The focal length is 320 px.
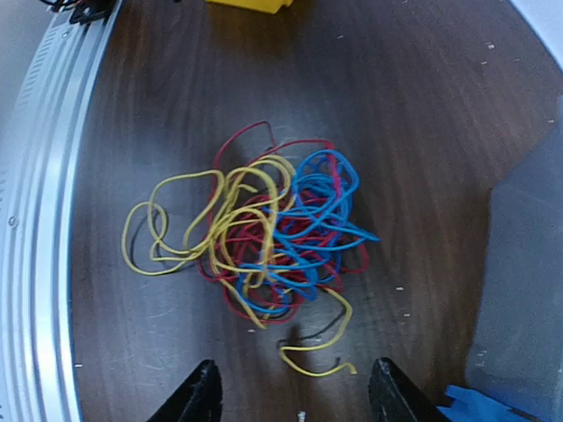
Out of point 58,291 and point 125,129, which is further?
point 125,129

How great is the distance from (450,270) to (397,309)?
5.9 cm

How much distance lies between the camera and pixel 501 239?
0.222 meters

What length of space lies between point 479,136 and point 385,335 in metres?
0.229

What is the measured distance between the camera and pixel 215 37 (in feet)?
1.052

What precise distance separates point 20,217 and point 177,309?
0.636 feet

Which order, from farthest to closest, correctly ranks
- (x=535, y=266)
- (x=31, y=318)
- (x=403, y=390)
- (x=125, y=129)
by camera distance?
1. (x=125, y=129)
2. (x=31, y=318)
3. (x=535, y=266)
4. (x=403, y=390)

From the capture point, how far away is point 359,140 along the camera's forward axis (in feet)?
0.907

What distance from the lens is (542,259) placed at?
15.4 cm

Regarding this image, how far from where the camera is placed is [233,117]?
282 mm

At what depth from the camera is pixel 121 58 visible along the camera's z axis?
0.311m

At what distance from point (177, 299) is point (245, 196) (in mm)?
98

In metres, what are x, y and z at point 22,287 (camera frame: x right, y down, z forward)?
(-0.241, 0.071, 0.220)

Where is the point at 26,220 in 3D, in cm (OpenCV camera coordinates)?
(-25.1, 1.0, 24.1)

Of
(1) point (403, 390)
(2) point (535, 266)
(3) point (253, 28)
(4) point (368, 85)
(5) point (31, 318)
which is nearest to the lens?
(1) point (403, 390)

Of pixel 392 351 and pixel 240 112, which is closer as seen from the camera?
pixel 392 351

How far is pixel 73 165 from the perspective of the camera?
262 mm

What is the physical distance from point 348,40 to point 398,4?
0.442 ft

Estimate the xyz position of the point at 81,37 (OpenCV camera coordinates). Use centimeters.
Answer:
(-27.6, -23.6, 32.8)

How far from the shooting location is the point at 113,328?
0.216 meters

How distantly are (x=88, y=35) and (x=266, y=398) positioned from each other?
468mm

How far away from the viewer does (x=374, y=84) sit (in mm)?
301

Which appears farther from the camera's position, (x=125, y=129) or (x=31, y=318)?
(x=125, y=129)
